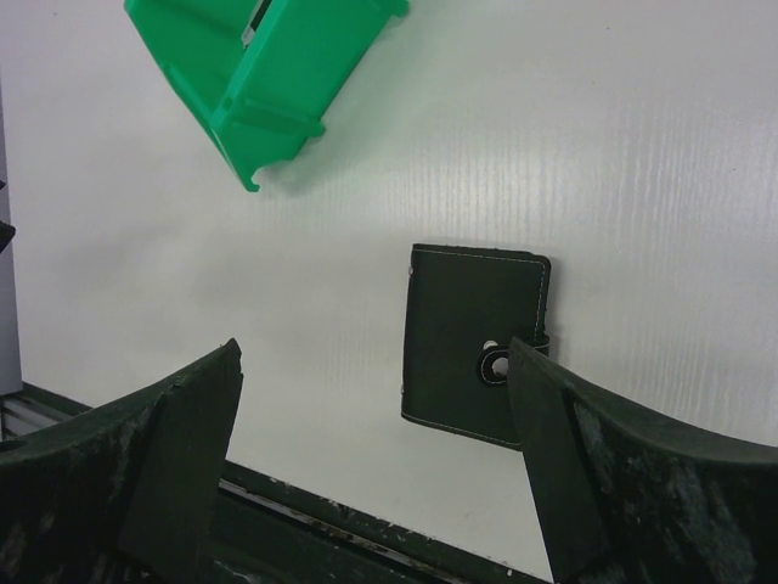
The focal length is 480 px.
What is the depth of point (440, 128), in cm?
27.3
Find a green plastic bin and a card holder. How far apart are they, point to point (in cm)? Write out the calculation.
Green plastic bin: at (258, 69), depth ≈ 24.3 cm
Card holder: at (477, 298), depth ≈ 25.8 cm
Difference in the image plane ≈ 16.4 cm
Depth difference = 25.8 - 24.3 = 1.5 cm
Straight-line distance = sqrt(difference in the image plane^2 + depth difference^2) = sqrt(16.4^2 + 1.5^2) = 16.5 cm
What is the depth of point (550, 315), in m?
0.250
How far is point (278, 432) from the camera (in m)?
0.365
